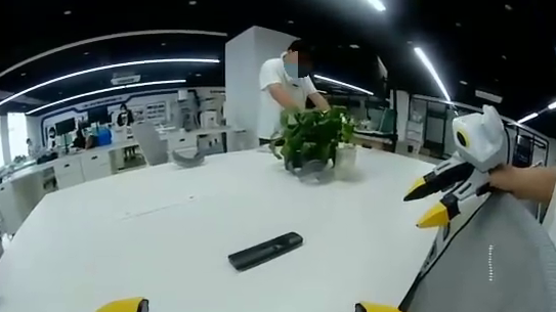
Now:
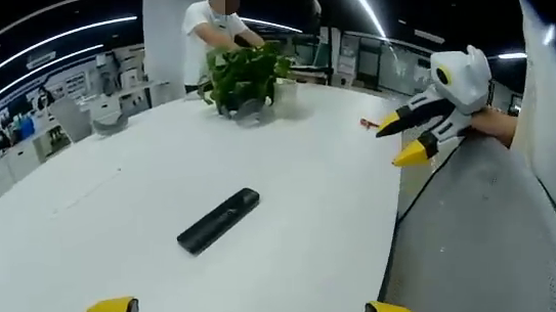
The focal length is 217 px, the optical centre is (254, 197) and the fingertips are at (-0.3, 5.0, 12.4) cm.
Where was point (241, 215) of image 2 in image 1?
[284, 251]
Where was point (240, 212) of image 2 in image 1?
[284, 248]
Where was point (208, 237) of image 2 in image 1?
[253, 261]
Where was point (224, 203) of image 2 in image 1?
[273, 240]
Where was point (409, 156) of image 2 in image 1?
[431, 217]
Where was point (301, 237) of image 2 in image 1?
[328, 276]
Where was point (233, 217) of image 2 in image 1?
[278, 251]
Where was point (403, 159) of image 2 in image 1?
[426, 220]
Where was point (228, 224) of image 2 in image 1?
[272, 255]
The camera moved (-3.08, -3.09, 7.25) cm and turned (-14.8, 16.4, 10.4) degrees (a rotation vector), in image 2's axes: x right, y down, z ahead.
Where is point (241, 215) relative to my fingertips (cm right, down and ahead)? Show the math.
Same point in image 1: (284, 251)
Lens distortion: too large to triangulate
Depth ≈ 32.6 cm
Right of the camera = (x - centre x) · depth / focal length = (241 - 254) · 32.6 / 217 = -2.0 cm
Down from the camera = (y - centre y) · depth / focal length = (215 - 197) · 32.6 / 217 = 2.7 cm
Offset = (right, down, depth) - fingertips = (-2.0, 2.7, 32.6) - (-0.3, 5.0, 12.4) = (-1.7, -2.3, 20.2) cm
Would closing now pinch that exact spot? no
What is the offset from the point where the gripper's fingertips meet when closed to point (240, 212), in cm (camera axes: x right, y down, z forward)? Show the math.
Same point in image 1: (284, 248)
Lens distortion: too large to triangulate
Depth ≈ 32.7 cm
Right of the camera = (x - centre x) · depth / focal length = (240 - 254) · 32.7 / 217 = -2.1 cm
Down from the camera = (y - centre y) · depth / focal length = (212 - 197) · 32.7 / 217 = 2.3 cm
Offset = (right, down, depth) - fingertips = (-2.1, 2.3, 32.7) - (-0.3, 5.0, 12.4) = (-1.8, -2.7, 20.3) cm
Would closing now pinch that exact spot? no
